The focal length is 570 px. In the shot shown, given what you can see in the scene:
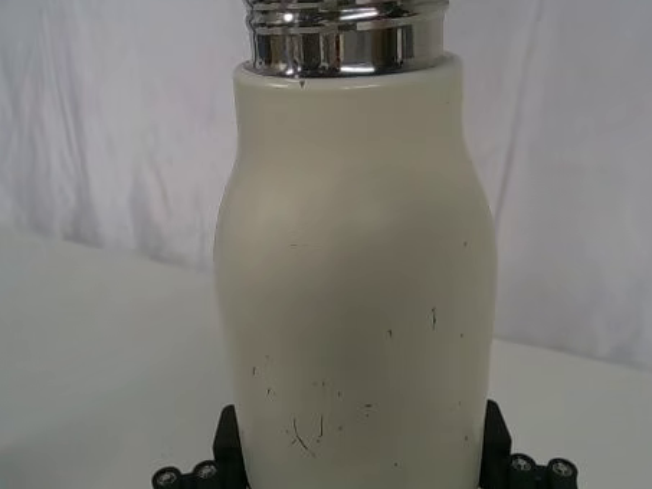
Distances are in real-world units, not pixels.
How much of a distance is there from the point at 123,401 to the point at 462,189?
1.194 ft

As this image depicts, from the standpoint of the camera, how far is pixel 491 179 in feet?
1.573

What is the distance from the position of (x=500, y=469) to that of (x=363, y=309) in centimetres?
7.2

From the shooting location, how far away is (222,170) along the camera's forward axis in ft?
2.021

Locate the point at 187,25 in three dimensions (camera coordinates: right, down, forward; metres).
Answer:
(-0.139, -0.221, 0.569)

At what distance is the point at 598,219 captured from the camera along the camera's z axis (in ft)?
1.485

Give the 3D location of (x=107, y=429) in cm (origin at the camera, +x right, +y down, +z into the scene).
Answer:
(-14.9, 12.6, 38.8)

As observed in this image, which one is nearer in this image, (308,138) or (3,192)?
(308,138)

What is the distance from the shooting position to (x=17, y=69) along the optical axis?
0.707 meters

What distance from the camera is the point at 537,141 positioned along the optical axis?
45.1cm

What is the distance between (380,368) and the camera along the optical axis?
124mm

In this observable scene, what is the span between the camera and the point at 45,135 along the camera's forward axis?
729 millimetres

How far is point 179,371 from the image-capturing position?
443mm

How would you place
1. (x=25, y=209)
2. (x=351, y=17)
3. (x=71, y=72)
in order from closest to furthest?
(x=351, y=17) → (x=71, y=72) → (x=25, y=209)

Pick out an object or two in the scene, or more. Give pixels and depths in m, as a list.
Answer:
- cream-white thermos [356, 344]: 0.120 m

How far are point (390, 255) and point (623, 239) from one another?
0.406m

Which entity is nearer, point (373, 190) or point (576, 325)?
point (373, 190)

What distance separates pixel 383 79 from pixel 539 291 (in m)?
0.438
